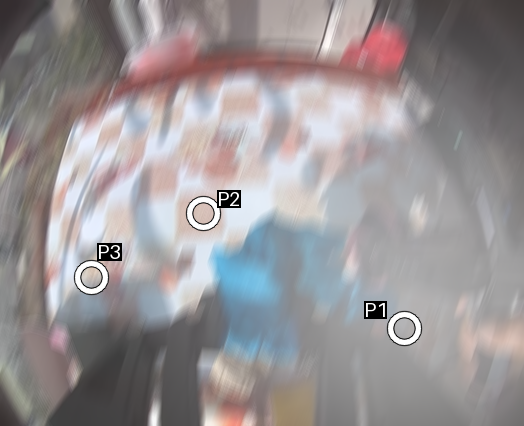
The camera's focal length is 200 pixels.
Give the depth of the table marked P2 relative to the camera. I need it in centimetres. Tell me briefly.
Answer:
About 26.0 cm.
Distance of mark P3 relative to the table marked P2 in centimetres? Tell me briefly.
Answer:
Somewhere around 22.0 cm.
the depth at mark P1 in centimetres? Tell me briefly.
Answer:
I'd say 22.0 cm.
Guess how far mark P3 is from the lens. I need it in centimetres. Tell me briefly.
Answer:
It's roughly 23.1 cm from the lens.
